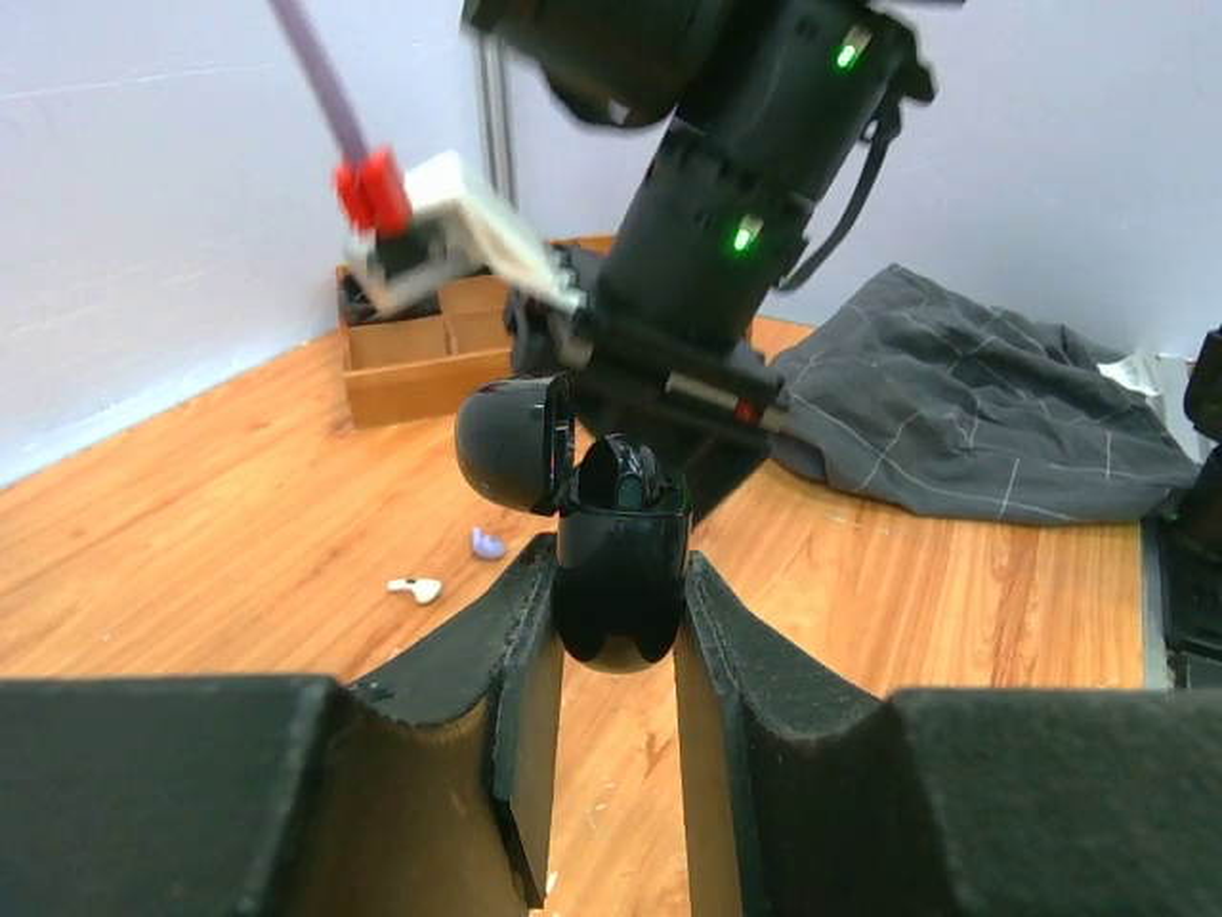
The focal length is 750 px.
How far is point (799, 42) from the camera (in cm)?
20.9
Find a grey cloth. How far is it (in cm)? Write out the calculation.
Location: (944, 405)
Opposite edges: (792, 350), (1172, 490)
Span in pixels = sqrt((1172 - 792)^2 + (490 - 350)^2) = 405 px
Real span ≈ 27.2 cm
Distance = focal length * real span / span in pixels = 750 * 27.2 / 405 = 50.4 cm
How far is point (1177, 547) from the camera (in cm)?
45.5
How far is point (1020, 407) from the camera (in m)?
0.530
